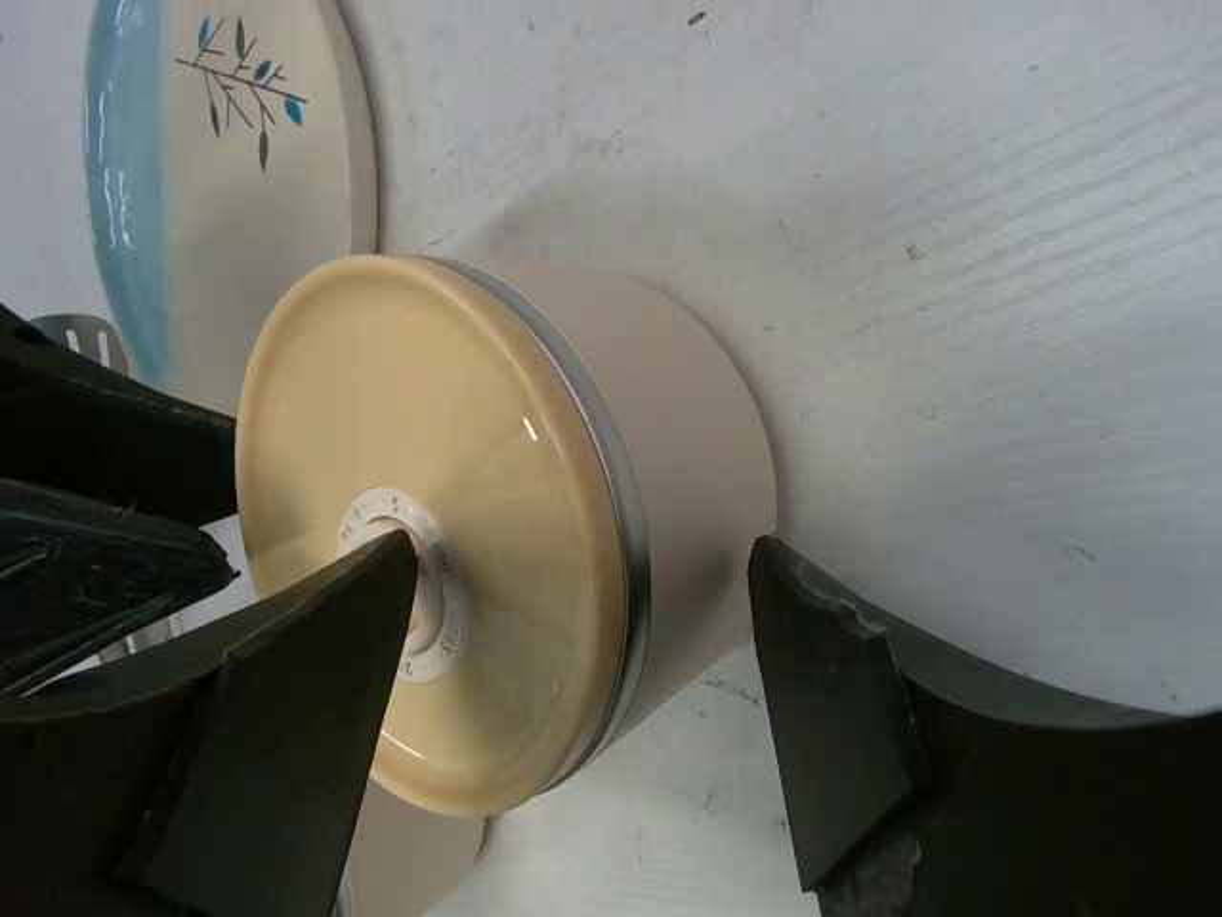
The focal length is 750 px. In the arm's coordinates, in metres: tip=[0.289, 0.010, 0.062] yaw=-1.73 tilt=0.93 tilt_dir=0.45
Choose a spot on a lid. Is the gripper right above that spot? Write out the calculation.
Lid: at (405, 405)
Where the gripper would land: (579, 553)
Offset right in the image ≈ -0.027 m
Offset up in the image ≈ 0.029 m
Image right, in the arm's axes = (cos(yaw), sin(yaw)) = (cos(-1.73), sin(-1.73)) = (-0.159, -0.987)
Image up, in the arm's axes = (-sin(yaw), cos(yaw)) = (0.987, -0.159)
Move = offset right × image right + offset up × image up = -0.027 × (-0.159, -0.987) + 0.029 × (0.987, -0.159) = (0.033, 0.022) m
Target = tip + move = (0.289, 0.010) + (0.033, 0.022) = (0.322, 0.032) m
Length of the move = √(0.033² + 0.022²) = 0.040 m
Lined up (within 0.02 m)? 0.040 ≥ 0.02, so no
